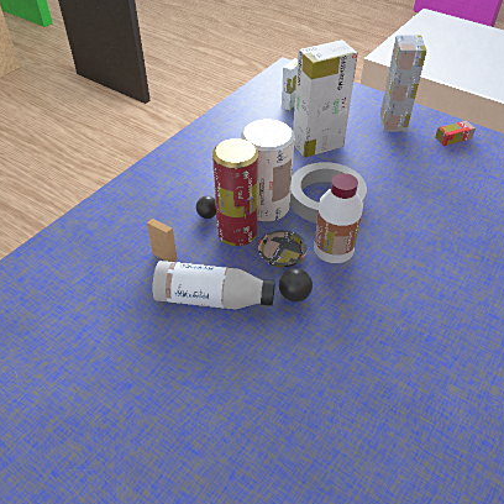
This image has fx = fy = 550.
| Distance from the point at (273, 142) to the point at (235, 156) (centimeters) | 6cm |
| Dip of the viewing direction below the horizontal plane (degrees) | 46° |
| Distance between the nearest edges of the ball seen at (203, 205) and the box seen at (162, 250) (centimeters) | 7cm |
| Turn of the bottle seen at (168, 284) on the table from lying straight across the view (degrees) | 8° |
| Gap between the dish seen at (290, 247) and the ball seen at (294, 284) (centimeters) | 2cm |
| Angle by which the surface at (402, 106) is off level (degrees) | 90° |
